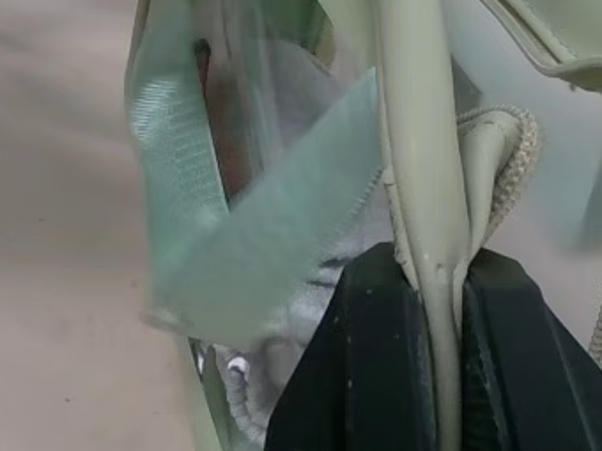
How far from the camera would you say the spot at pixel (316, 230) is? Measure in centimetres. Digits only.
11.5
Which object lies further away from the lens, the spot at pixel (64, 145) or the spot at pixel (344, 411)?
spot at pixel (64, 145)
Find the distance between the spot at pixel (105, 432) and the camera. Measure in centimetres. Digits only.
20.5
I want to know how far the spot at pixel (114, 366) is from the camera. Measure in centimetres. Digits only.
22.0
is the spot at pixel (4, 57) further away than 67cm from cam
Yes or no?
No
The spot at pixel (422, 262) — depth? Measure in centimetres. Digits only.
8.2
